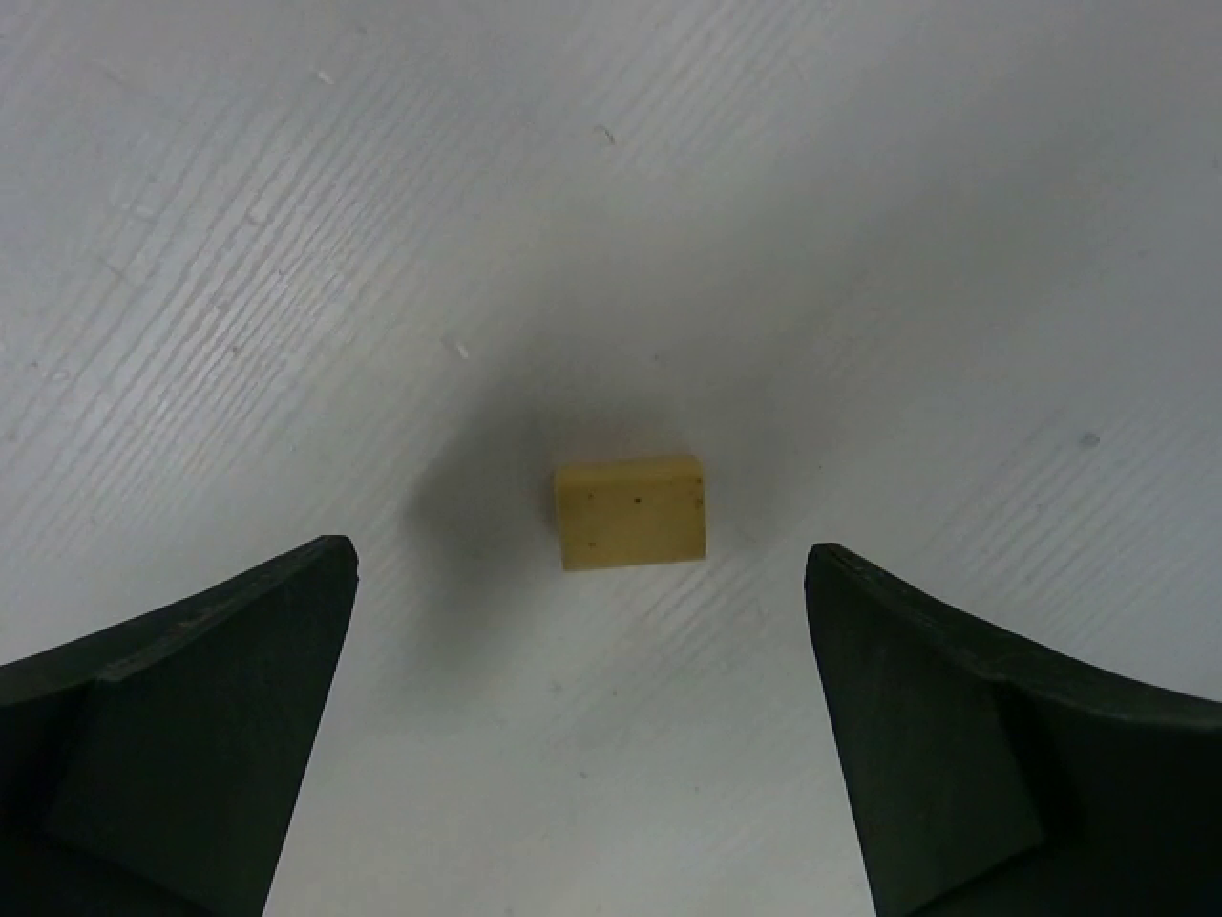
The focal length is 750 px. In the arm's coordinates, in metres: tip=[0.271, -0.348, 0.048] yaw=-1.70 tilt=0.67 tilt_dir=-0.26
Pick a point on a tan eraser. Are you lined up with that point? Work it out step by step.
Tan eraser: pixel (631, 512)
Going straight down, the gripper lands at: (572, 538)
Error right in the picture ≈ 0.012 m
Error up in the picture ≈ 0.006 m
Picture right, in the arm's axes = (cos(yaw), sin(yaw)) = (cos(-1.70), sin(-1.70)) = (-0.129, -0.992)
Picture up, in the arm's axes = (-sin(yaw), cos(yaw)) = (0.992, -0.129)
Move = error right × picture right + error up × picture up = 0.012 × (-0.129, -0.992) + 0.006 × (0.992, -0.129) = (0.004, -0.013) m
Target = tip + move = (0.271, -0.348) + (0.004, -0.013) = (0.275, -0.361) m
Distance to move = √(0.004² + (-0.013)²) = 0.014 m
Lined up (within 0.02 m)? 0.014 < 0.02, so yes
